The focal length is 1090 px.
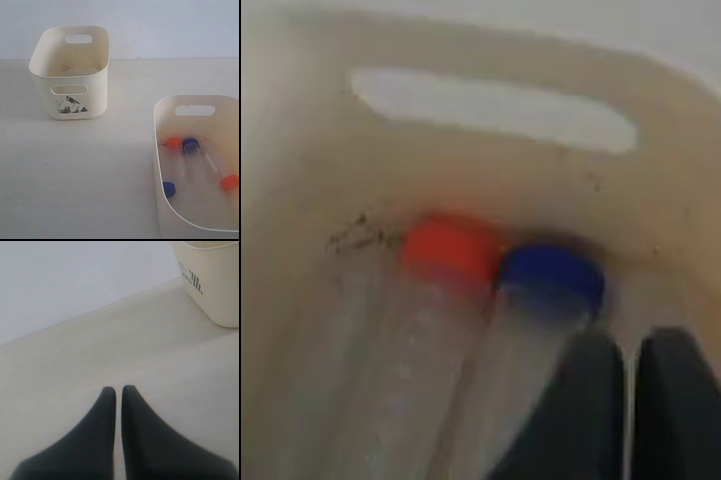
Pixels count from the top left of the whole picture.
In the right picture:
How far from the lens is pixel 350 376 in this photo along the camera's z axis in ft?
1.26

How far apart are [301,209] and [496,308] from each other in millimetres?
75

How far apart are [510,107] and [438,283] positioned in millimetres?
68

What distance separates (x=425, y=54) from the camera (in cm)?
27.1

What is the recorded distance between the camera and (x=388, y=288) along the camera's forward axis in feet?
1.29

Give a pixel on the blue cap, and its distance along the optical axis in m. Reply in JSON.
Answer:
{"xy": [547, 277], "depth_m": 0.348}

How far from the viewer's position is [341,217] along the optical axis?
36.6 cm

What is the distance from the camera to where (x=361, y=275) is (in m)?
0.39

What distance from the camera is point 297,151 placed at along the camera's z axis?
323 mm

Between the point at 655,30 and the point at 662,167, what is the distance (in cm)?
14.3

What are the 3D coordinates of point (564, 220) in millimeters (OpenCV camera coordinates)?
(26, -6, 345)

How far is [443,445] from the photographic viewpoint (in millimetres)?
366

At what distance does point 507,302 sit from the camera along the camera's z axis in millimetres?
376

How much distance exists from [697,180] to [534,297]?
0.325ft

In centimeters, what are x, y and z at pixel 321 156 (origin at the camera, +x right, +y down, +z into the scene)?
(-4.6, -2.5, 32.9)
